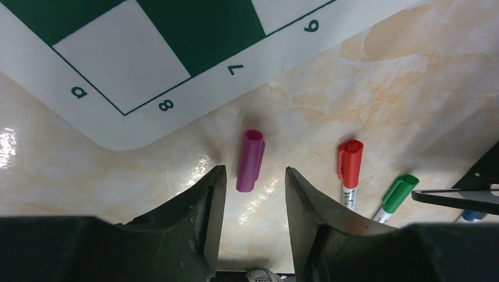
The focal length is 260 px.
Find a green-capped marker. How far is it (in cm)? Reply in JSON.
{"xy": [406, 181], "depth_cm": 20.4}
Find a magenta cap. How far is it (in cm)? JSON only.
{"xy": [253, 144], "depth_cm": 13.6}
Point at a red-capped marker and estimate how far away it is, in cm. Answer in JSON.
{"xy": [351, 149], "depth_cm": 16.0}
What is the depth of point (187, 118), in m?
0.13
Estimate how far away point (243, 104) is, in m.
0.13
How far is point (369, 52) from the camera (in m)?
0.13
